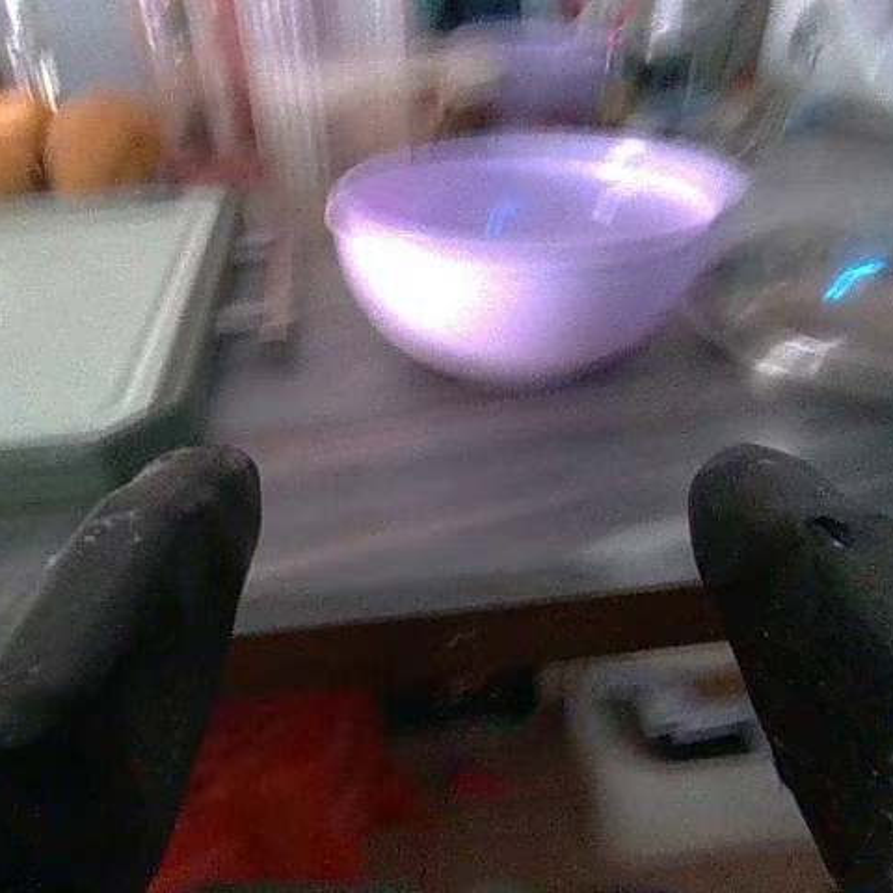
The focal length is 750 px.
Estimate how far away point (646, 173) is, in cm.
29.5
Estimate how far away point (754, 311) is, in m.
0.29
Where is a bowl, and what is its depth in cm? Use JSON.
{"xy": [512, 289], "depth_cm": 22.1}
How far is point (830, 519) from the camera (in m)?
0.07
